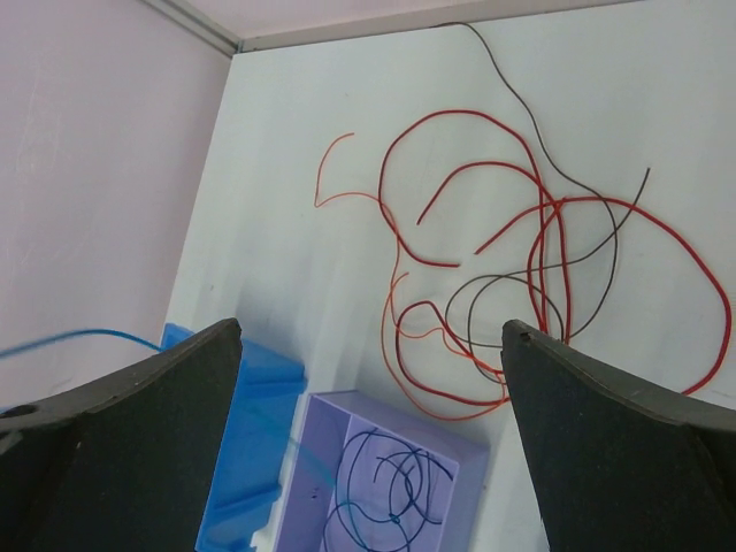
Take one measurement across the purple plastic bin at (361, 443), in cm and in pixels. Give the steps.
Physical span ≈ 17.9 cm
Opposite edges: (294, 466), (476, 508)
Span in the image = √((476 - 294)² + (508 - 466)²) = 187 px
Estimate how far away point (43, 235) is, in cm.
62.0
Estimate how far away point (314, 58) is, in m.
0.619
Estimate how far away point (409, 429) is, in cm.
40.9
